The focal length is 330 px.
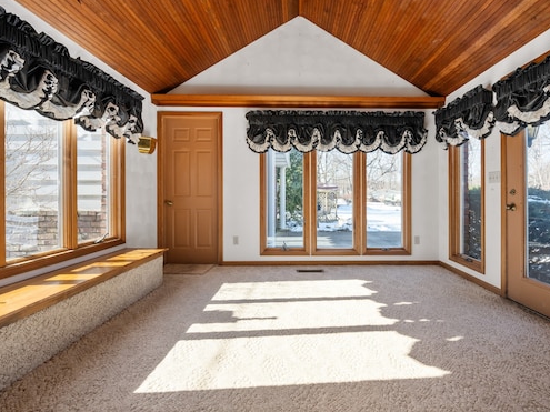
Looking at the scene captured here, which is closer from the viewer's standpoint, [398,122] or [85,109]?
[85,109]

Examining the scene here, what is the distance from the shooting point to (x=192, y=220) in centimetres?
502

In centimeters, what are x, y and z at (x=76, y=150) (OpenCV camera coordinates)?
(-192, -54, 337)

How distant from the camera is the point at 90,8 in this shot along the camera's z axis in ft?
9.35

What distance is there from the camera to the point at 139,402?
181 centimetres

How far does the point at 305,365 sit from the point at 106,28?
3342mm

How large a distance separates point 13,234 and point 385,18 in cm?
409

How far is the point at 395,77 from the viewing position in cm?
473

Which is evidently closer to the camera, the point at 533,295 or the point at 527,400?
the point at 527,400

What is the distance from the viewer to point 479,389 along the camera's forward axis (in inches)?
70.2

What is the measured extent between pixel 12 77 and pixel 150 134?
2.51 m

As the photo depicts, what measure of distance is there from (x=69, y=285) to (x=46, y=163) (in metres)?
1.19

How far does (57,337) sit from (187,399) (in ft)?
3.84

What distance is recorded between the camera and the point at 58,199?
3222 mm

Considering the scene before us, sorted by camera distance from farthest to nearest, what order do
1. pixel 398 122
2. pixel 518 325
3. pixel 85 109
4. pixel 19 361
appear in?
pixel 398 122
pixel 85 109
pixel 518 325
pixel 19 361

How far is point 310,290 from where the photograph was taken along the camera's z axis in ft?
12.1

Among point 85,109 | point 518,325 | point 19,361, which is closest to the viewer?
point 19,361

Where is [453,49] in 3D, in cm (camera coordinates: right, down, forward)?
(195, -170, 343)

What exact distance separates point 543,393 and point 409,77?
4078 millimetres

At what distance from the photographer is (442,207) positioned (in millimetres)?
4644

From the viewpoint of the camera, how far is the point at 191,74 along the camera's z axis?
4830mm

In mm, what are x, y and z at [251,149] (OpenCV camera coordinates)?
(-319, -808, 4741)
